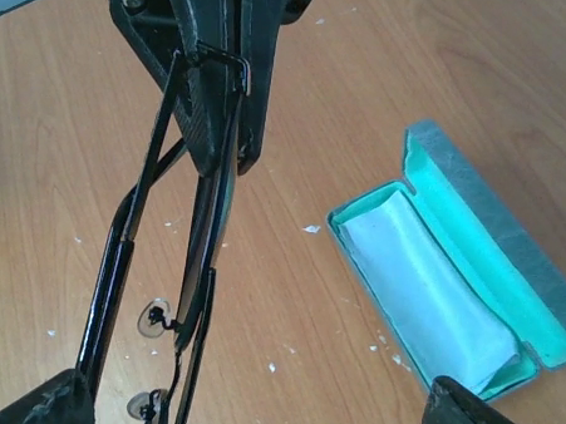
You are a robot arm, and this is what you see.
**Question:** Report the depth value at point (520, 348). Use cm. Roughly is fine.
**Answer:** 31 cm

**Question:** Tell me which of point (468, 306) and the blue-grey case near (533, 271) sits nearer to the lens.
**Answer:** The blue-grey case near (533, 271)

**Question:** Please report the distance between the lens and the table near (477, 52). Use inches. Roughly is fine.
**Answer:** 17 in

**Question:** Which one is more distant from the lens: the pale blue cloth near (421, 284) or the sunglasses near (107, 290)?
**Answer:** The pale blue cloth

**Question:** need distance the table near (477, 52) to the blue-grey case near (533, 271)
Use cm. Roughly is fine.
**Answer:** 24 cm

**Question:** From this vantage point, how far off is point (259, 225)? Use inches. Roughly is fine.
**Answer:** 16 in

